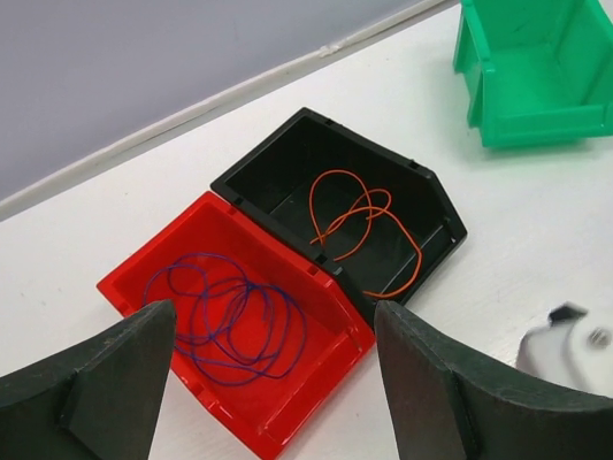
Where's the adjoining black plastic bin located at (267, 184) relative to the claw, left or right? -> Left.
